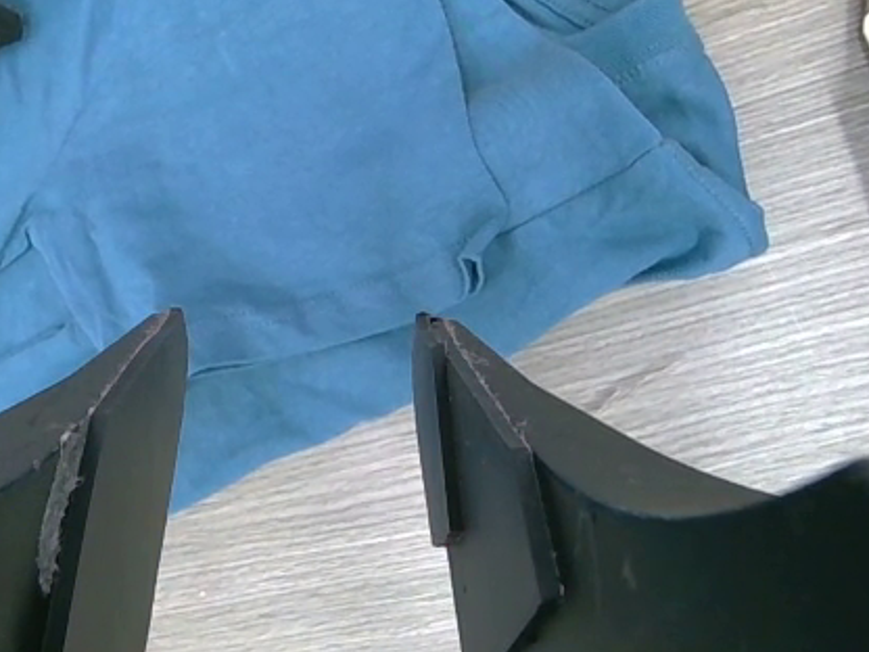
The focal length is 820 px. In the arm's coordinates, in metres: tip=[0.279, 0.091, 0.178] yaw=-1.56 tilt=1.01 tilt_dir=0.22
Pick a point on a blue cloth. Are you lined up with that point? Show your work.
Blue cloth: pixel (295, 111)
Going straight down, the gripper lands at: (448, 334)
Offset right in the picture ≈ -0.058 m
Offset up in the picture ≈ 0.088 m
Picture right, in the arm's axes = (cos(yaw), sin(yaw)) = (cos(-1.56), sin(-1.56)) = (0.011, -1.000)
Picture up, in the arm's axes = (-sin(yaw), cos(yaw)) = (1.000, 0.011)
Move = offset right × picture right + offset up × picture up = -0.058 × (0.011, -1.000) + 0.088 × (1.000, 0.011) = (0.087, 0.059) m
Target = tip + move = (0.279, 0.091) + (0.087, 0.059) = (0.366, 0.150) m
Length of the move = √(0.087² + 0.059²) = 0.105 m
Lined up (within 0.02 m)? 0.105 ≥ 0.02, so no
